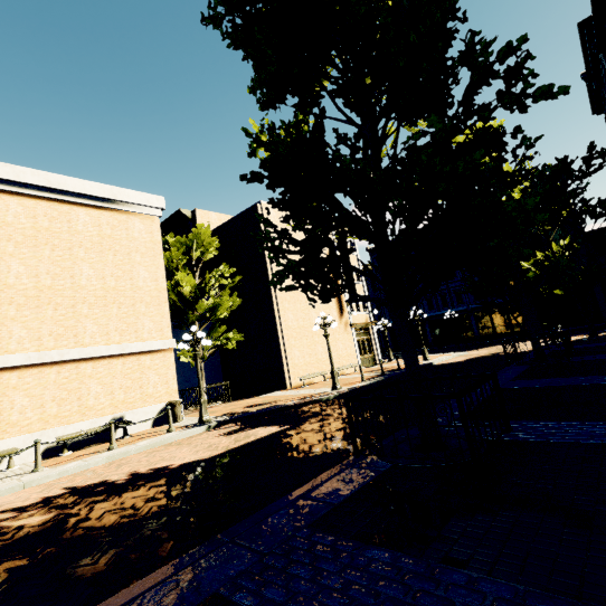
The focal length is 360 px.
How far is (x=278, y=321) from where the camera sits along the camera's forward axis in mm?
21730

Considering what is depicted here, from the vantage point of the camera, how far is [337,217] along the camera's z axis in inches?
227

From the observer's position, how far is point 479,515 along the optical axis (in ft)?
13.4

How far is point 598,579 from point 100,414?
1443cm

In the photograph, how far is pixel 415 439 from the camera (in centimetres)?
709

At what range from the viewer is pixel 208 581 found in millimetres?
3533

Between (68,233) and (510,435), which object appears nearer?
(510,435)

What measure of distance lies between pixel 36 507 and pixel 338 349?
1981 centimetres

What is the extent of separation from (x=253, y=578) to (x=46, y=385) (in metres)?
12.1

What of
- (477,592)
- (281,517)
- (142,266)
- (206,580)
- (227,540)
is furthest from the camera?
(142,266)

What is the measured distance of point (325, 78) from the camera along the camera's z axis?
647cm

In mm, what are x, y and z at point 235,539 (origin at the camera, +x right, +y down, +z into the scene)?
(-808, 2752, 4284)

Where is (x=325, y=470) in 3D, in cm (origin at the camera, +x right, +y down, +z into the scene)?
(39, 299, 664)

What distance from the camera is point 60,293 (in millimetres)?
13006

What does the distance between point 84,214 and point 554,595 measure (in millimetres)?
16821

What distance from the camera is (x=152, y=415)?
14603mm

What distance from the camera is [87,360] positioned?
522 inches

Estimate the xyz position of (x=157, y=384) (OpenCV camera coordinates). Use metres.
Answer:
(-6.27, 3.42, 15.10)

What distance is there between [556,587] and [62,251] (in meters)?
15.9

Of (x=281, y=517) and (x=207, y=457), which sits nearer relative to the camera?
(x=281, y=517)

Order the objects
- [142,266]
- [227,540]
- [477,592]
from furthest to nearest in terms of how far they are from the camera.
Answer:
[142,266] → [227,540] → [477,592]

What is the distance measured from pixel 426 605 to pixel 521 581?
80 centimetres

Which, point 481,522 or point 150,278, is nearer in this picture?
point 481,522
